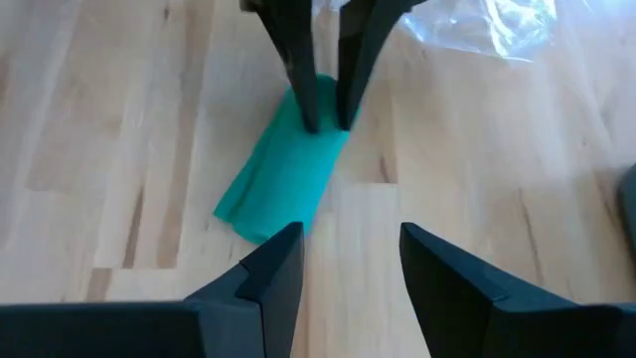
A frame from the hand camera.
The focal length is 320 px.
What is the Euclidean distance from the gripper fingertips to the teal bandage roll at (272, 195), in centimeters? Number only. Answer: 7.5
